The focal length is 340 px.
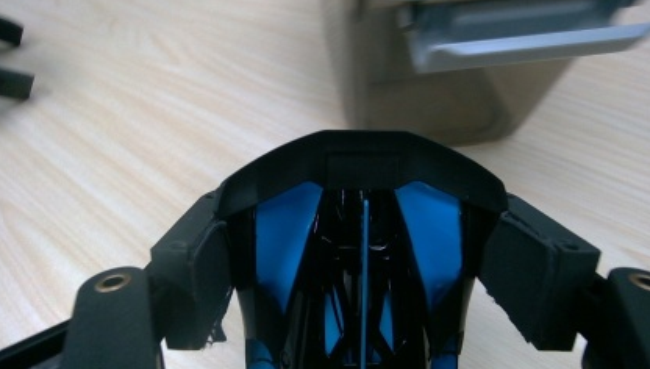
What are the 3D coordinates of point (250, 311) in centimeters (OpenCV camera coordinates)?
(-1.8, 3.1, 8.2)

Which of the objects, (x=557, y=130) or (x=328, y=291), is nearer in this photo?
(x=328, y=291)

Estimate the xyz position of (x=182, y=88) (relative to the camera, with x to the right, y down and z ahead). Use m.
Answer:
(-0.123, -0.082, 0.290)

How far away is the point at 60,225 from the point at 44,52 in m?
0.221

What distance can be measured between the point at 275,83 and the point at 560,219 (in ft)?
0.753

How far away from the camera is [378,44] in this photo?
0.516 ft

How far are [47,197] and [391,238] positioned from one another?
0.829ft

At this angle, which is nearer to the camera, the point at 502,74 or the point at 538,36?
the point at 538,36

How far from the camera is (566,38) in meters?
0.130

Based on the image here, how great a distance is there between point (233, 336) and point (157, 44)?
29.0cm

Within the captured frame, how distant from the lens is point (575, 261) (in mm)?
63

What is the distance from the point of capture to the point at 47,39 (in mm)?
344

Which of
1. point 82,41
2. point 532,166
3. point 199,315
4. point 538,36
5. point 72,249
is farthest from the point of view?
point 82,41

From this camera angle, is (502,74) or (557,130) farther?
(557,130)

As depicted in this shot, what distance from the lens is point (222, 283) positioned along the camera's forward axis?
0.077m

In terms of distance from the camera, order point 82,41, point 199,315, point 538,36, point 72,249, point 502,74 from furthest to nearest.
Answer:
point 82,41 → point 72,249 → point 502,74 → point 538,36 → point 199,315

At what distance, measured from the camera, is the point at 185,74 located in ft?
0.987

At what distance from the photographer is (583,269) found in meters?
0.064

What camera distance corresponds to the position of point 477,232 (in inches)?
3.12

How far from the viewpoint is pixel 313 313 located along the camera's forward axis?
0.082 metres

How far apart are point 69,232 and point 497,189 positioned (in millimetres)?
245

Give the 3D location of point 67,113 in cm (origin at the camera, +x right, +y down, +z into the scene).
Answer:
(-21.3, -5.9, 27.9)

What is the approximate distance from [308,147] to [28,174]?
0.268 metres
